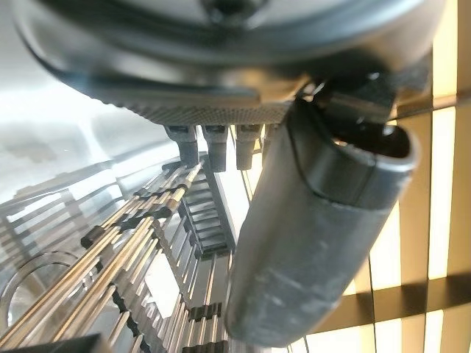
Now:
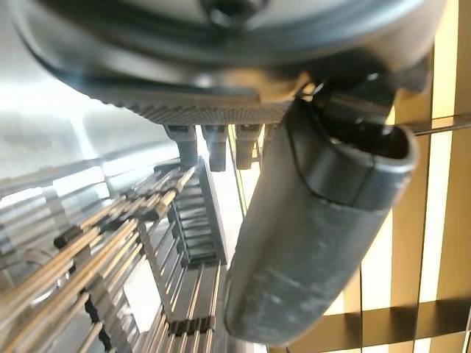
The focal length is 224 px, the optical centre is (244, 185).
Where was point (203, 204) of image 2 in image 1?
[211, 198]
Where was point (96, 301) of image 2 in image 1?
[122, 292]
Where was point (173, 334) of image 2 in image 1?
[193, 320]
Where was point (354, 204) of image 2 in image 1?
on the gripper
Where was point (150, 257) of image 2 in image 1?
[166, 250]
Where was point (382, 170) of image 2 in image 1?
on the gripper
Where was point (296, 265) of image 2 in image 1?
on the gripper
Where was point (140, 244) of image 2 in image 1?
[155, 239]
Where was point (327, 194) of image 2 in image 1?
on the gripper
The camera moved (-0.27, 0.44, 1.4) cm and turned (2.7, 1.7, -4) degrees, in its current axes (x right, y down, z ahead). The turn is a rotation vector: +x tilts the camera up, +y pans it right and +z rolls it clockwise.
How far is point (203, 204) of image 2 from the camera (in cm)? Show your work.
Same point in image 1: (211, 198)
Lens distortion: small
With the camera's turn undone = (211, 198) rotated by (-2.7, -1.7, 4) degrees = (203, 206)
Disparity in y = 206 − 204 = 2 px, too small to triangulate
Estimated depth ≈ 39.6 cm
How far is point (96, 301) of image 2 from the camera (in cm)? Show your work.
Same point in image 1: (122, 292)
Lens distortion: small
With the camera's turn undone = (122, 292) rotated by (-2.7, -1.7, 4) degrees = (102, 298)
Disparity in x = 102 − 96 = 6 px, too small to triangulate
Estimated depth ≈ 19.0 cm
